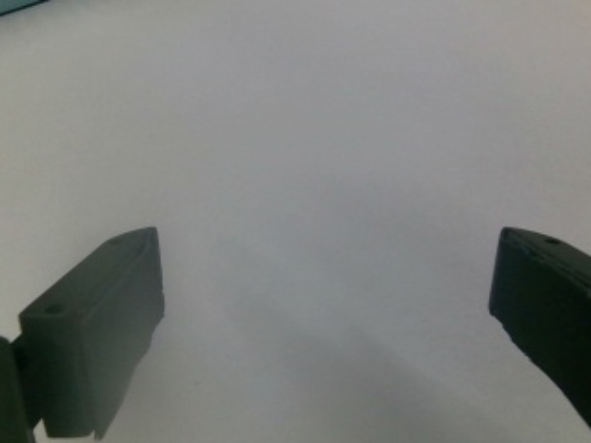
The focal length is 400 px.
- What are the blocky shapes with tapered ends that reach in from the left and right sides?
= They look like the two fingers of the gripper.
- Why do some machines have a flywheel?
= A flywheel stores energy as it spins, which helps keep the machine's speed steady.
- Find how much deeper point (486, 229) is than point (113, 390) in this image. (in millimetres) Leave out the unit.
= 100
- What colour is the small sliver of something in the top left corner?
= It is a teal or blue-green colour with a dark edge.
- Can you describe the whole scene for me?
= A gripper's two dark fingers are held wide apart over a plain, pale surface with soft shadows on it. There is nothing between the fingers, and only a bit of something teal shows in the top left corner.
